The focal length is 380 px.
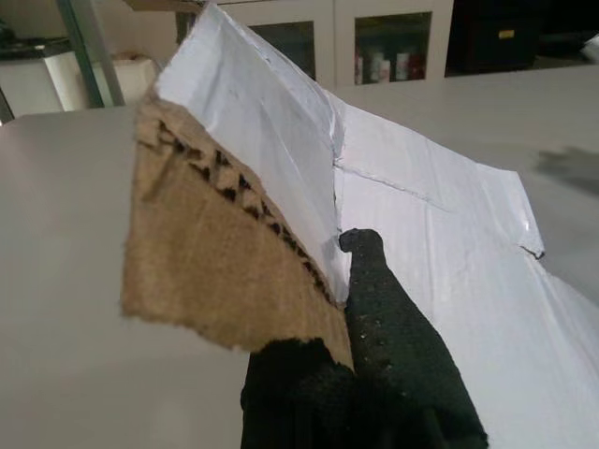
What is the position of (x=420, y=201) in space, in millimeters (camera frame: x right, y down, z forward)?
(46, -9, 150)

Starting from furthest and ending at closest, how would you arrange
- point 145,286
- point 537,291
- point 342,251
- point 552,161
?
point 552,161, point 537,291, point 342,251, point 145,286

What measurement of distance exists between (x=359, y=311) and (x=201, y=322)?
2.8cm

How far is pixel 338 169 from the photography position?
0.138 m

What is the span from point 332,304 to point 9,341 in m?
0.227

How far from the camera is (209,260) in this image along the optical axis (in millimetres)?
55

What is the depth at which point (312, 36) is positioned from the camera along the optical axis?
1099mm

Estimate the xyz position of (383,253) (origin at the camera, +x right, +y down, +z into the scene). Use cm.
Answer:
(1.8, 0.7, 8.6)

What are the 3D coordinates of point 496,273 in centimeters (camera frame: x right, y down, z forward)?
(7.0, 1.8, 13.9)

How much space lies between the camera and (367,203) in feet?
0.440

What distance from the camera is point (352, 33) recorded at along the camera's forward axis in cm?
110.9

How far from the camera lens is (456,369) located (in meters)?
0.062

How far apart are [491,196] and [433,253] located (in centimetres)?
6.3

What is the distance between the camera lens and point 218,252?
0.057 m

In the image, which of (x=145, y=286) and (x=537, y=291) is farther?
(x=537, y=291)

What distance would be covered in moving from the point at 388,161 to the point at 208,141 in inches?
4.15

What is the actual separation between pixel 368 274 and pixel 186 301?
0.121ft

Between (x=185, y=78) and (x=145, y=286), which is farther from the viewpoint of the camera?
(x=185, y=78)

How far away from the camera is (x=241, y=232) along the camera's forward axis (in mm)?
63

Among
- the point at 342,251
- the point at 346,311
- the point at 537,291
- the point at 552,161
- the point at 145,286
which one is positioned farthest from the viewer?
the point at 552,161

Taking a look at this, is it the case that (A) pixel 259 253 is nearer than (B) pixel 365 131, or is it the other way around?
(A) pixel 259 253

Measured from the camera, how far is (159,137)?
5.9 cm

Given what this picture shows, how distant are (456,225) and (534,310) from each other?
4.0cm
